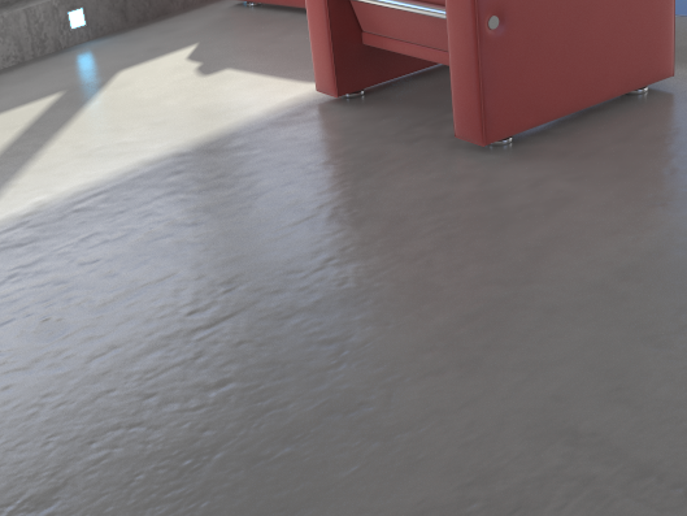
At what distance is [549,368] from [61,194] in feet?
7.66

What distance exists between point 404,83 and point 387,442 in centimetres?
286

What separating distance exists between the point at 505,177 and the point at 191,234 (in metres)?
1.15

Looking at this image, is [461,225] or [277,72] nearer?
[461,225]

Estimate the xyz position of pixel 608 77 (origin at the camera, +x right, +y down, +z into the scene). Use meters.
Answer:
(1.04, -0.71, 4.68)

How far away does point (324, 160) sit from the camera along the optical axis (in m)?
4.61

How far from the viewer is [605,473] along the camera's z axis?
2.65 m

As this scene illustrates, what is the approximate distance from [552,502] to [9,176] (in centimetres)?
310

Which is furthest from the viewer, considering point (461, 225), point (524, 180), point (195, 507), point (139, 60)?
point (139, 60)

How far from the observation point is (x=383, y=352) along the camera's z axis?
3.22 meters

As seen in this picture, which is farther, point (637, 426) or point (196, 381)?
point (196, 381)

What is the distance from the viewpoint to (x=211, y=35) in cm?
666

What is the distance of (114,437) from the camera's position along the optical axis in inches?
117

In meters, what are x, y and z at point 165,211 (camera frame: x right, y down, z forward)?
(-0.67, -0.18, 4.32)

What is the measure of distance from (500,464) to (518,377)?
1.24ft

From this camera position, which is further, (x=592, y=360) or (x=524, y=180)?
(x=524, y=180)

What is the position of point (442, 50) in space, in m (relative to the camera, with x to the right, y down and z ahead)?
(0.40, -0.84, 4.73)

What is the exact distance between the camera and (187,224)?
4.18 meters

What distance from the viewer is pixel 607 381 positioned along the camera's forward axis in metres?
2.98

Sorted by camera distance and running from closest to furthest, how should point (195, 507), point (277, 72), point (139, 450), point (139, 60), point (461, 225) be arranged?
point (195, 507)
point (139, 450)
point (461, 225)
point (277, 72)
point (139, 60)

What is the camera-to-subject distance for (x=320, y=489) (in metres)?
2.69

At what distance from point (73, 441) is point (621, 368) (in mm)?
1422

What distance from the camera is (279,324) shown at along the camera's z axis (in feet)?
11.2
